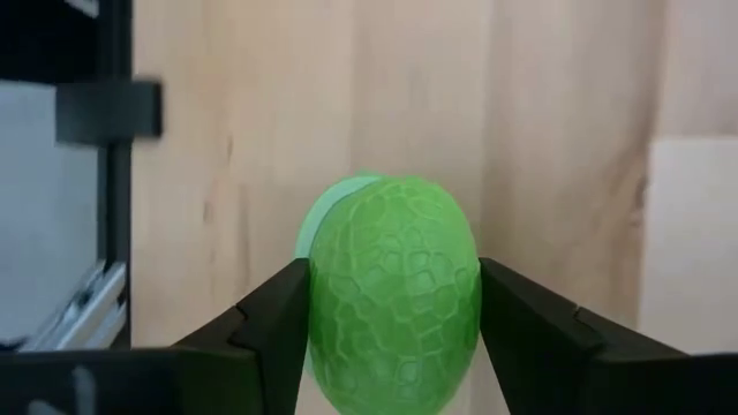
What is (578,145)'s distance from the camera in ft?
0.374

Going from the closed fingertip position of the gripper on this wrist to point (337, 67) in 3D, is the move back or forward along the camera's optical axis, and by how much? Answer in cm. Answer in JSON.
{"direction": "forward", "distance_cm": 2.7}

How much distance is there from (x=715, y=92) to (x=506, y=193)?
61 mm

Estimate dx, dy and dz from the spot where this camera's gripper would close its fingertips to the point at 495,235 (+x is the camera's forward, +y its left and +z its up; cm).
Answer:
(1.3, -3.2, 1.0)

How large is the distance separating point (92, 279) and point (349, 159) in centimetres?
13.2

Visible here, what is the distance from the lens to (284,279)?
0.089m

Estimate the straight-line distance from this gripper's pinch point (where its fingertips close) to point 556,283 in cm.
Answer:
5.0

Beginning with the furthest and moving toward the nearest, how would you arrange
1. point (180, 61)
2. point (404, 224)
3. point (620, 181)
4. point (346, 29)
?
point (180, 61) → point (346, 29) → point (620, 181) → point (404, 224)

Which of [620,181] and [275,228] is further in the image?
[275,228]

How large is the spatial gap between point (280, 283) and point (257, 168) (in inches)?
2.86

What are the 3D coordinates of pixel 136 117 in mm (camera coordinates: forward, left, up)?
(158, 97, 40)

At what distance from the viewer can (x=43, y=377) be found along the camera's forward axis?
0.114 ft

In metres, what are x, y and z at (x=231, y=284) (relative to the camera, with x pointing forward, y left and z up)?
(0.153, 0.055, -0.030)

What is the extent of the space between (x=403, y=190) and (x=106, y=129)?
14.0cm

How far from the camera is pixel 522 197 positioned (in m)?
0.119

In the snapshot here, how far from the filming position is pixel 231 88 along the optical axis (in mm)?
149

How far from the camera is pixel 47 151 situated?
0.612ft

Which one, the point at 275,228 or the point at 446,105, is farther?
the point at 275,228

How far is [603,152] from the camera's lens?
0.368ft

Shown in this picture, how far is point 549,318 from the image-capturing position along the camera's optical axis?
0.072m

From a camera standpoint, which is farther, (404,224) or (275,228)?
(275,228)

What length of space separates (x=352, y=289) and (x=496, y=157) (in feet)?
0.220

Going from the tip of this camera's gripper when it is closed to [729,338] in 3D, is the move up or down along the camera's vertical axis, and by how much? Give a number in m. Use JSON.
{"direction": "down", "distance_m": 0.017}

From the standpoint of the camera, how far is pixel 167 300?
0.162 metres

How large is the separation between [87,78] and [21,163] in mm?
68

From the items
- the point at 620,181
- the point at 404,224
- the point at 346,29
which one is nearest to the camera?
the point at 404,224

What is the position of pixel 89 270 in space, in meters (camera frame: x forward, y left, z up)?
(0.173, 0.129, -0.028)
